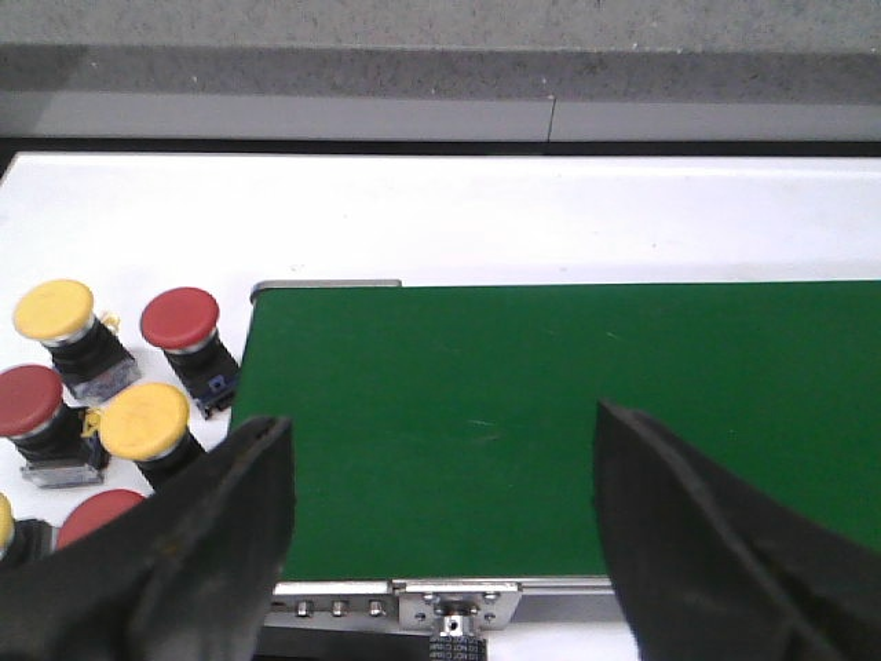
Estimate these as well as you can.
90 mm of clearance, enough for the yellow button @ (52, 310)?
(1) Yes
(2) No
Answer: (1) Yes
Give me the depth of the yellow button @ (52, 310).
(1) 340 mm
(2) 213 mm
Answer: (1) 340 mm
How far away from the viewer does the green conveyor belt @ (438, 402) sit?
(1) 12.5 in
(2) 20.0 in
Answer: (1) 12.5 in
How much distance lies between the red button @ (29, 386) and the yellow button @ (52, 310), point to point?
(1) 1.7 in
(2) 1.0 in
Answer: (1) 1.7 in
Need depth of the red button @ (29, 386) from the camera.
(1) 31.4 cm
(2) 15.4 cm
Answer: (1) 31.4 cm
